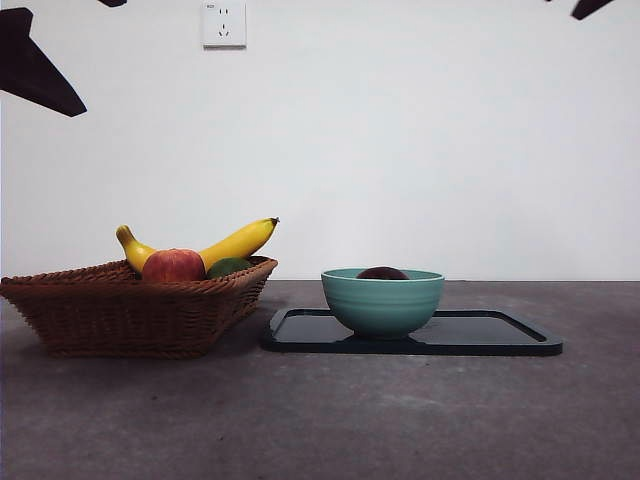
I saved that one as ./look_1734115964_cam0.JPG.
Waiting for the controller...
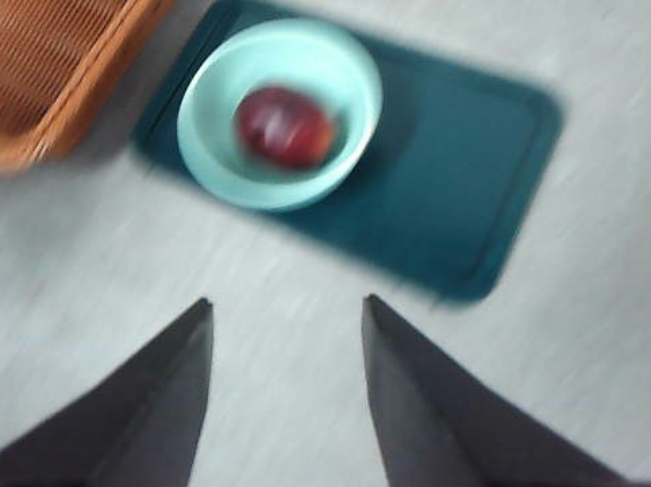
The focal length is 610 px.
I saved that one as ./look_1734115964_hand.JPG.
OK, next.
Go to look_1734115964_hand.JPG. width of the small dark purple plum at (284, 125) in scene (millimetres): 63
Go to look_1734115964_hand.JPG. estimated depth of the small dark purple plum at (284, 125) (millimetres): 369
